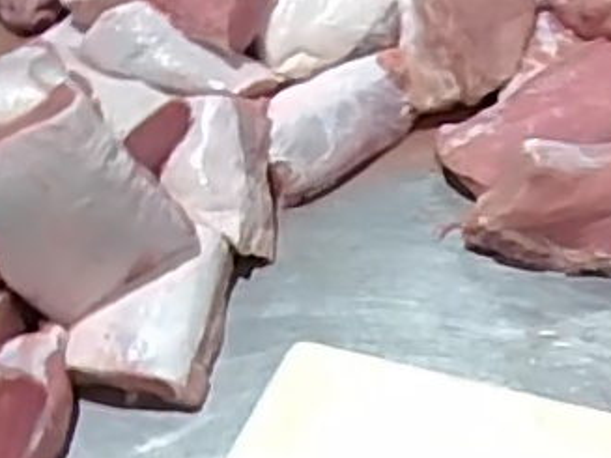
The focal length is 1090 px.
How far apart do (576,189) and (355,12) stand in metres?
0.28

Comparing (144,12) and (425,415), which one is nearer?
(425,415)

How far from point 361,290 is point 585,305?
0.541 ft

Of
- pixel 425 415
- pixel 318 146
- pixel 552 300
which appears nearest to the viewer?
pixel 425 415

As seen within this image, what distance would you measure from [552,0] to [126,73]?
0.38 meters

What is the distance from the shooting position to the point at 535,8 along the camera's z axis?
955mm

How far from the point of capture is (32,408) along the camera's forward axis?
2.280ft

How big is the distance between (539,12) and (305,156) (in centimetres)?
25.3

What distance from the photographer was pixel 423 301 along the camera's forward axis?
0.80m

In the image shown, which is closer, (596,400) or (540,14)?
(596,400)

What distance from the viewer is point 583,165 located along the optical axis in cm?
77.8

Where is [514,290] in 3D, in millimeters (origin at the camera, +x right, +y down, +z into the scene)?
(154, 45, 794)

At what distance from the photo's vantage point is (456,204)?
87.0 centimetres

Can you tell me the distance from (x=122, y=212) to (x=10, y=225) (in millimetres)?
73

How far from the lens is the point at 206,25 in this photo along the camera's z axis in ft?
2.92

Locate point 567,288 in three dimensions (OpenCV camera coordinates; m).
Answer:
(0.192, 0.044, 0.790)

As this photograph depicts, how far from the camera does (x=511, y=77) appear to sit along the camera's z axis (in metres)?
0.95

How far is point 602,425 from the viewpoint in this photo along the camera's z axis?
66.5cm

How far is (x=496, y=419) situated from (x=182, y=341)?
220mm

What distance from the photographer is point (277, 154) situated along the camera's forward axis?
0.89 meters

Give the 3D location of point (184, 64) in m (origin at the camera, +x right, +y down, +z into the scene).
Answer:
(-0.099, -0.135, 0.899)

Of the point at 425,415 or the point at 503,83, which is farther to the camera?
the point at 503,83

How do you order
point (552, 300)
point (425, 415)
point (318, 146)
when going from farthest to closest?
point (318, 146)
point (552, 300)
point (425, 415)
